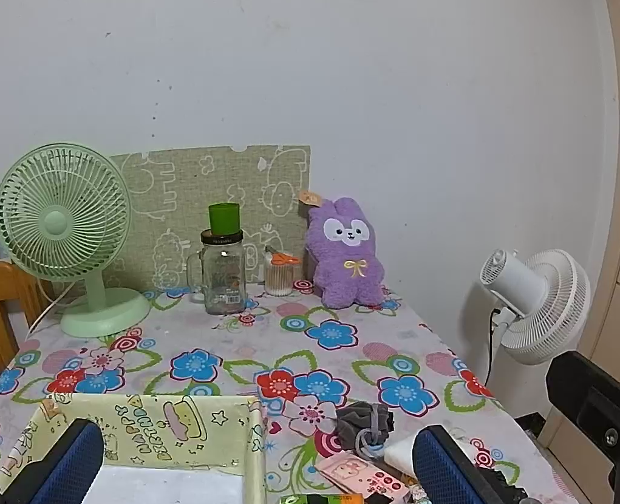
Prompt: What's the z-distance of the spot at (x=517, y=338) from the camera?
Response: That's 76.7cm.

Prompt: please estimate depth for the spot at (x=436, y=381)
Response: About 47.3cm from the camera.

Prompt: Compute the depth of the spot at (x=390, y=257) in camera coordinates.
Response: I'd say 85.1cm.

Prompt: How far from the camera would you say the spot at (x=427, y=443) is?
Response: Its depth is about 10.0cm.

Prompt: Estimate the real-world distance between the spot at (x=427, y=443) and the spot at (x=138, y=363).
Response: It comes to 48.1cm.

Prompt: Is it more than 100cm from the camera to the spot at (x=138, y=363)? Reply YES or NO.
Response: NO

